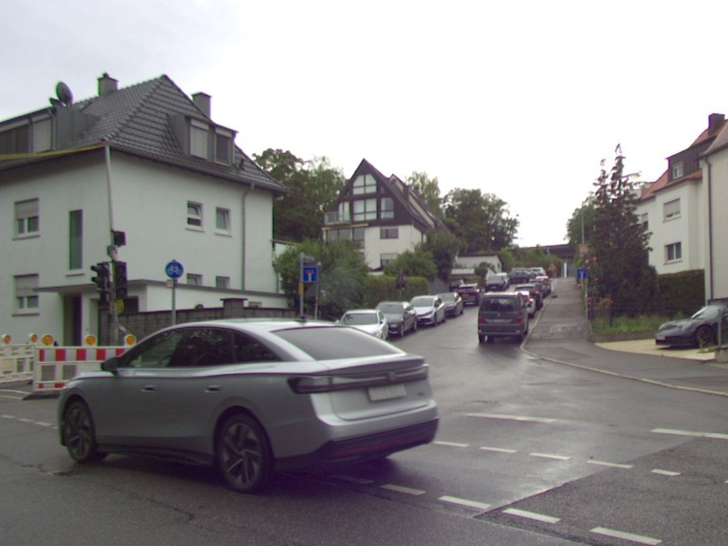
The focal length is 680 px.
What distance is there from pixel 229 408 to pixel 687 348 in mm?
18529

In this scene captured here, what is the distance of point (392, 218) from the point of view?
229 feet

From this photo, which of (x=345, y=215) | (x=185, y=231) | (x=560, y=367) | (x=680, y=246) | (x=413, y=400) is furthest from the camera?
(x=345, y=215)

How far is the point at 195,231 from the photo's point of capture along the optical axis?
29.0m

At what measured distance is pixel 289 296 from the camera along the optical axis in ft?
92.8

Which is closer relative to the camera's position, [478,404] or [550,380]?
[478,404]

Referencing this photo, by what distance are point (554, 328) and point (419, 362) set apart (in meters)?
28.2

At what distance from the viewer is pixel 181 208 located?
28.5 metres

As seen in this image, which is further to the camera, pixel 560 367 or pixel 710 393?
pixel 560 367

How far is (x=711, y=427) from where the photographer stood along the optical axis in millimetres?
8023

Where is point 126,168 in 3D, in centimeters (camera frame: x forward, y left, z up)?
(2674, 859, 370)

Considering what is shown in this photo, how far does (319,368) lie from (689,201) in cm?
4218

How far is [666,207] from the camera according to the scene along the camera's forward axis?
4400 cm

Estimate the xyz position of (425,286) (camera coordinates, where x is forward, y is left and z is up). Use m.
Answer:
(45.81, -4.26, -0.90)

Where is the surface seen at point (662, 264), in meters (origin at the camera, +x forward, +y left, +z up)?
(44.04, -20.50, 0.59)

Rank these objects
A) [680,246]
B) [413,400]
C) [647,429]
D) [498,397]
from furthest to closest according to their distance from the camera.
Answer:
[680,246]
[647,429]
[498,397]
[413,400]

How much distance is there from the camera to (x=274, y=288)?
32.2m

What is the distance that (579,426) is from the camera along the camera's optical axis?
28.3 ft

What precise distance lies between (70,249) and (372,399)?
82.2ft

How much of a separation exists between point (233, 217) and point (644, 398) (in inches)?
886

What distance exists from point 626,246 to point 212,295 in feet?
60.6

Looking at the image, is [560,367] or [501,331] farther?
[501,331]

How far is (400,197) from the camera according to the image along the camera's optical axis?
255 feet
